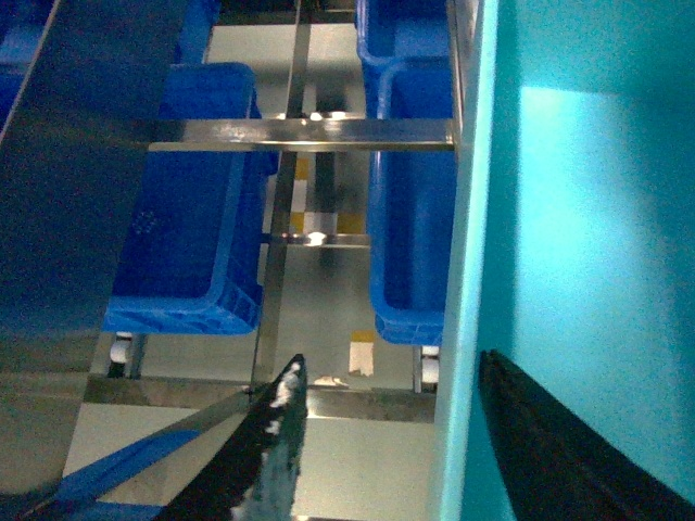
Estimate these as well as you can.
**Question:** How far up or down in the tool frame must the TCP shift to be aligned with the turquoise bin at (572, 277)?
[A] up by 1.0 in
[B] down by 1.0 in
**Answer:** B

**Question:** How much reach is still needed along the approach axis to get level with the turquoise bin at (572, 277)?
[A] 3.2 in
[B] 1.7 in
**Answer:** A

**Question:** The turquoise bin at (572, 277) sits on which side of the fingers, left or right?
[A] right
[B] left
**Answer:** A

